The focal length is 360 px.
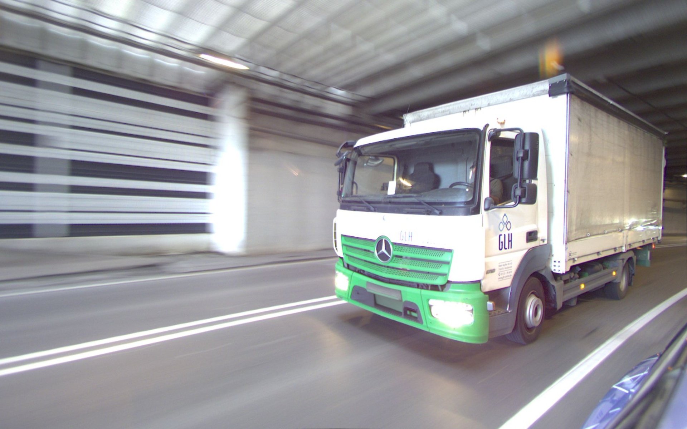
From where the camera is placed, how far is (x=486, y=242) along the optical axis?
3.42m

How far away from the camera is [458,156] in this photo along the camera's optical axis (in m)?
5.25

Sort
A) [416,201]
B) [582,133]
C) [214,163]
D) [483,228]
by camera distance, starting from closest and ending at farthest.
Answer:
[483,228] → [416,201] → [582,133] → [214,163]

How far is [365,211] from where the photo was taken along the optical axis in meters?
4.70

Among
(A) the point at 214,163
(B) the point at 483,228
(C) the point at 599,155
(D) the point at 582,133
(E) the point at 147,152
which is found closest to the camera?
(B) the point at 483,228

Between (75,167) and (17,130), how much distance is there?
1272 millimetres

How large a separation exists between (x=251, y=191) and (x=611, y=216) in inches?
321

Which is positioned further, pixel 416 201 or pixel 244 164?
pixel 244 164

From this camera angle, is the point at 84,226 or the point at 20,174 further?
the point at 84,226

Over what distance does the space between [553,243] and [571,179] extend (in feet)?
2.50

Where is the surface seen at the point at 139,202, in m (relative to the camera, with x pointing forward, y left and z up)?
(9.61, 5.41, 0.22)

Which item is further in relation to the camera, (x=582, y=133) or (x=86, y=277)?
(x=86, y=277)

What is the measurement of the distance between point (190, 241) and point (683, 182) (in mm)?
37883

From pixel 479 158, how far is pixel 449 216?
1.74 metres

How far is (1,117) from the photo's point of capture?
304 inches

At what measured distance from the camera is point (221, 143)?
1057 centimetres

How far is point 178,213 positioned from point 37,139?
355cm

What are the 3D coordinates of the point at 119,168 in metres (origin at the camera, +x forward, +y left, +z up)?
(9.29, 5.74, 1.06)

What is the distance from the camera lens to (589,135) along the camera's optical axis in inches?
178

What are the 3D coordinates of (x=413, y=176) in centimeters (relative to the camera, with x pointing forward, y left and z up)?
(584, -123, 54)

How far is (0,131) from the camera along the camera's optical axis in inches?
305

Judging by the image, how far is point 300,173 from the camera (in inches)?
440

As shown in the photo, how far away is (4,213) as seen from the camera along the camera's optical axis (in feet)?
25.6
